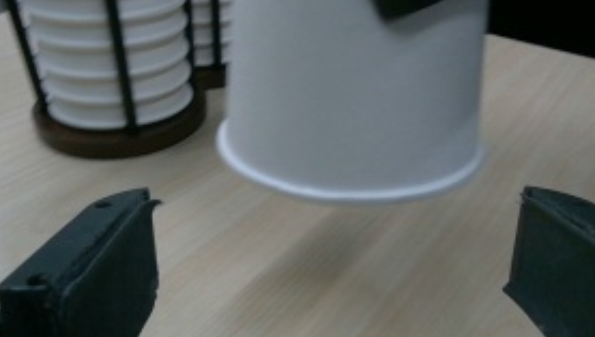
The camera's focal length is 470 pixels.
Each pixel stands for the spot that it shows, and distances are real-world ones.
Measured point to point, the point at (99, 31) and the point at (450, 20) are 181 mm apart.
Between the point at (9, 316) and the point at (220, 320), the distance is 124 mm.
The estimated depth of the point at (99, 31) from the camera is 234 mm.
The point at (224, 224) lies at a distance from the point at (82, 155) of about 100 mm.
